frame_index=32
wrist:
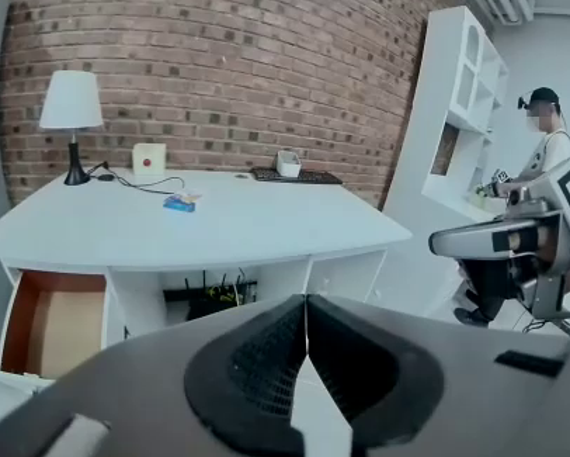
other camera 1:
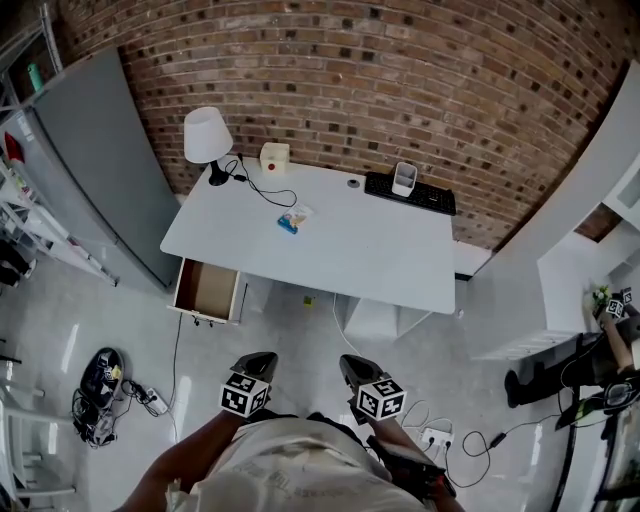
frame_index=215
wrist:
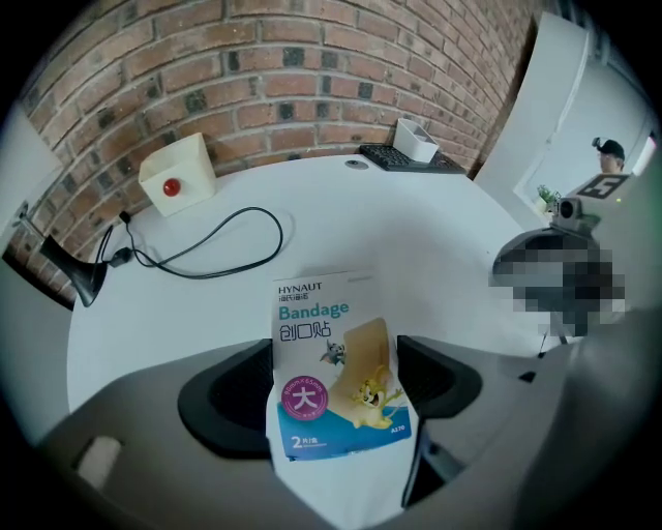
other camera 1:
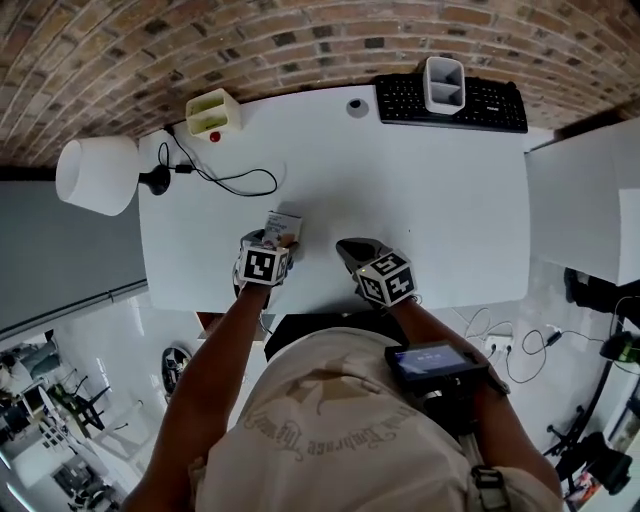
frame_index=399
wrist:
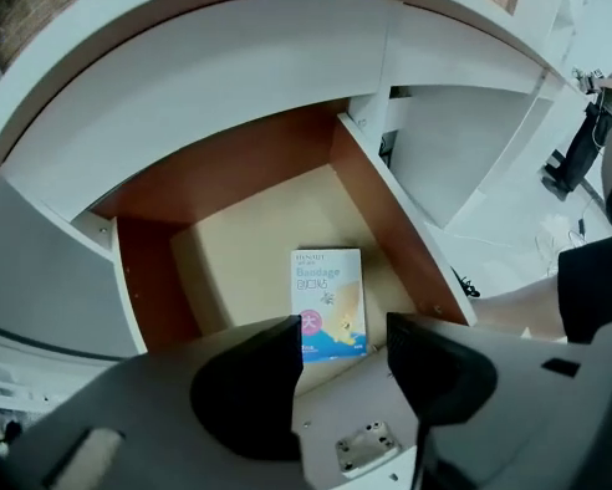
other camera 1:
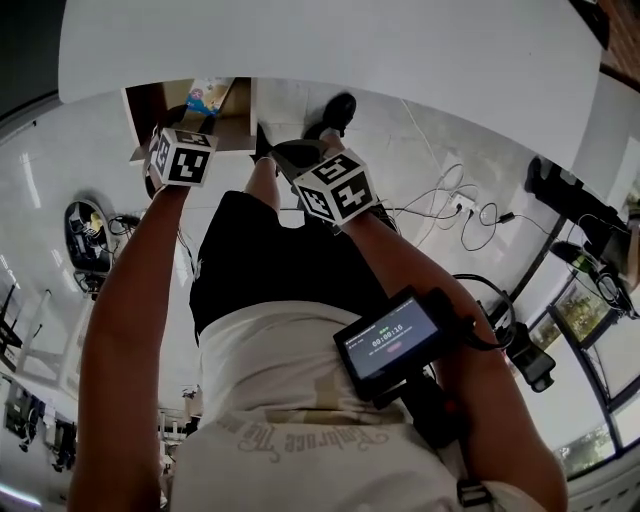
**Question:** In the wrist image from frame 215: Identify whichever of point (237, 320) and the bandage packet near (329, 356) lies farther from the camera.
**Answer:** point (237, 320)

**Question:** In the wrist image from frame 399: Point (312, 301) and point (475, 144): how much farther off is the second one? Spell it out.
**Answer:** nineteen centimetres

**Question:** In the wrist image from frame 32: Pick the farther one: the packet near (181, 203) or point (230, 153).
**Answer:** point (230, 153)

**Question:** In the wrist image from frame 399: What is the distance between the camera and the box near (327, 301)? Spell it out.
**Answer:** twenty-two centimetres

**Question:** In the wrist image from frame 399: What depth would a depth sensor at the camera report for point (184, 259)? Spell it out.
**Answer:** twenty-five centimetres

